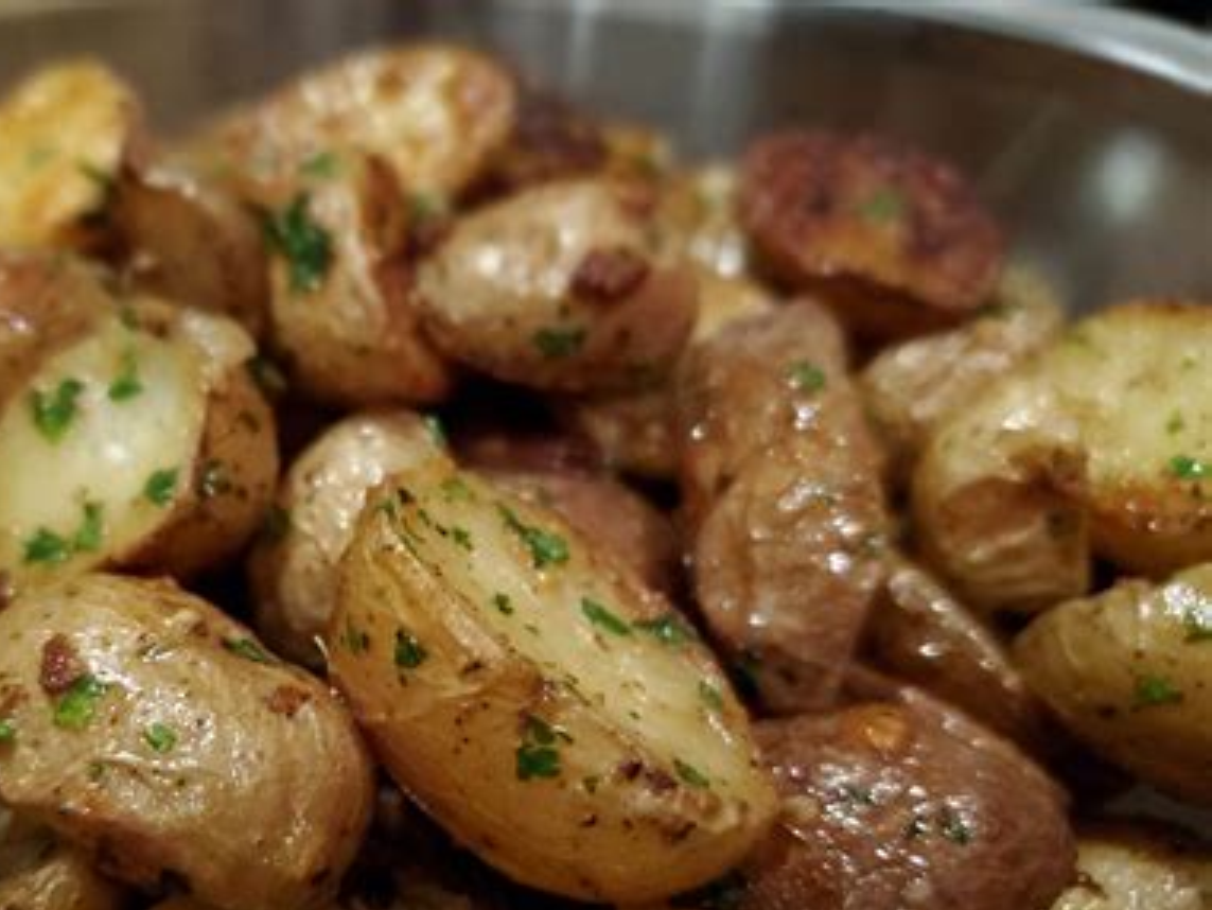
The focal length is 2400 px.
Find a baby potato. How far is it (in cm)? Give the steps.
Pixel: (539, 695)
Endpoints: (361, 520), (723, 870)
Size in pixels = sqrt((723 - 361)^2 + (870 - 520)^2) = 504 px
True size: about 4.7 cm
Depth = focal length * true size / size in pixels = 2400 * 4.7 / 504 = 22.4 cm
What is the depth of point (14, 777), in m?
0.217
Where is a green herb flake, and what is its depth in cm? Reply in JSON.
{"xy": [300, 243], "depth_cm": 27.3}
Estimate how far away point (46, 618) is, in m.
0.227
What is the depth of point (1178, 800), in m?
0.249
